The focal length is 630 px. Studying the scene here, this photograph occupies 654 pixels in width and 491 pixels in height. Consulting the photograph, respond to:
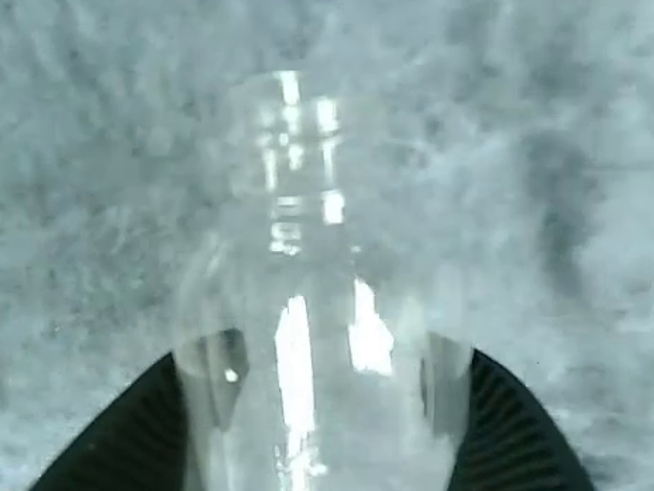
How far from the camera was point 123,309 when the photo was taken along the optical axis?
150 millimetres

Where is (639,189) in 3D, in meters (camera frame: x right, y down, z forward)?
(0.056, -0.010, 0.115)

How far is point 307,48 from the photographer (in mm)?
111

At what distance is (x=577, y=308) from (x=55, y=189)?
11.2 cm

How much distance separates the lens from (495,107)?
0.365ft

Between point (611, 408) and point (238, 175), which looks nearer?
point (238, 175)

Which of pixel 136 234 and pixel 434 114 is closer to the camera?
pixel 434 114

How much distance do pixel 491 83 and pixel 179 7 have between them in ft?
0.183

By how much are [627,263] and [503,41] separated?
0.166ft

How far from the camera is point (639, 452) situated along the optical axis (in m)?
0.148

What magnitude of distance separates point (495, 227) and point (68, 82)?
8.7 cm

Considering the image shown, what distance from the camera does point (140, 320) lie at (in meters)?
0.151

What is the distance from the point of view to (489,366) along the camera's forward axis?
4.57 inches

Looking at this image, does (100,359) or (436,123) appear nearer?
(436,123)

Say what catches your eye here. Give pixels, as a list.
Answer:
- clear bottle (291, 172)

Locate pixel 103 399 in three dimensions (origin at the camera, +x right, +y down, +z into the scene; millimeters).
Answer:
(-58, 40, 167)

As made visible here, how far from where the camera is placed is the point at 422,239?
12.3 cm

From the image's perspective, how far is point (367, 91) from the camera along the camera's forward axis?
11.3 centimetres
